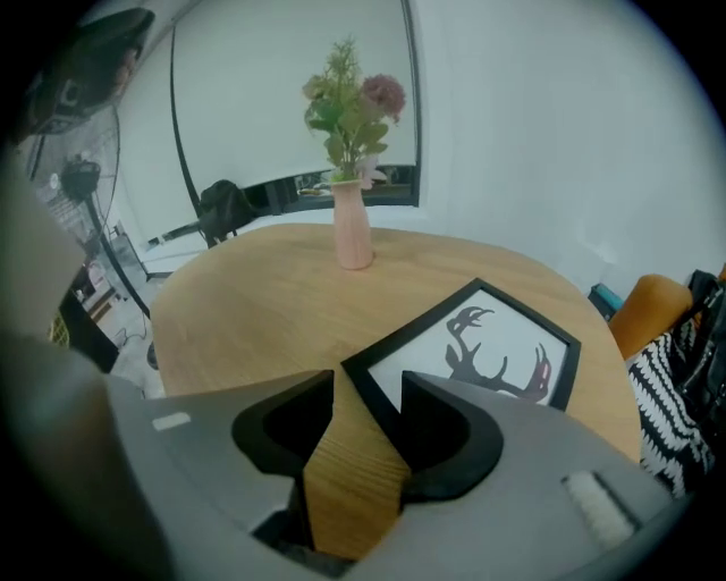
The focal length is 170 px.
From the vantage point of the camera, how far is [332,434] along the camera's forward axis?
0.096 meters

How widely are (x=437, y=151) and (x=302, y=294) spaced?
0.721m

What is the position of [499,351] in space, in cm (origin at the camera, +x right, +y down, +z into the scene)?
(12.5, 6.0, 13.0)

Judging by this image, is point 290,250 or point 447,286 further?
point 290,250

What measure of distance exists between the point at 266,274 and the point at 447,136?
30.28 inches

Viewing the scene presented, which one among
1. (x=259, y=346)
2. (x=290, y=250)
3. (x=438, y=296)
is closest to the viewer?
(x=259, y=346)

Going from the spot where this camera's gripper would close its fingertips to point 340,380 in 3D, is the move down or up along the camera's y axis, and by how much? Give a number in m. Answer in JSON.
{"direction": "down", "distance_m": 0.023}

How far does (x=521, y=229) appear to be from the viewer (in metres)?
0.628

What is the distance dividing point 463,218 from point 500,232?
0.208 m

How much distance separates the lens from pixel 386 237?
14.20 inches

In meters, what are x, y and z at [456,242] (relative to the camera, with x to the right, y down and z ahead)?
(0.189, -0.092, 0.323)

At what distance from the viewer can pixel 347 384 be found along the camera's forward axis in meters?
0.125

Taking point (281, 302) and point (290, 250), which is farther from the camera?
point (290, 250)

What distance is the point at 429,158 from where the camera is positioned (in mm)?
558

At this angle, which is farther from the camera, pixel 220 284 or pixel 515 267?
pixel 220 284

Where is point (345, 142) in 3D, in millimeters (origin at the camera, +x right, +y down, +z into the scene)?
(-25, -186, 181)

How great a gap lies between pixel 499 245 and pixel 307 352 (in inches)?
37.11

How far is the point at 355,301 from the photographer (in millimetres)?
204

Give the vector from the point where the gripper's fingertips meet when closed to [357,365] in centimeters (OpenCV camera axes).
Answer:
(0.1, 1.4, 3.1)

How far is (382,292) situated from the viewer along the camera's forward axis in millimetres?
212

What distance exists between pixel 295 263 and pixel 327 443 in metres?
0.274

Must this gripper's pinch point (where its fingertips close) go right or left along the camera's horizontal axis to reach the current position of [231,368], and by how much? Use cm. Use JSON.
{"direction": "left", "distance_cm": 12.6}

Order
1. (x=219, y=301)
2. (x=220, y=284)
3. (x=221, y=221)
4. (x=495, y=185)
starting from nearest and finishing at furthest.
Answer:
(x=219, y=301), (x=220, y=284), (x=495, y=185), (x=221, y=221)

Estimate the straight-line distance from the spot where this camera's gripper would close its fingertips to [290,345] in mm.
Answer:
85

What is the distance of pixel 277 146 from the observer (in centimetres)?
73.8

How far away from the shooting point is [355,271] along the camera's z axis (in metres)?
0.255

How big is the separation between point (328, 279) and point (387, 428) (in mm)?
196
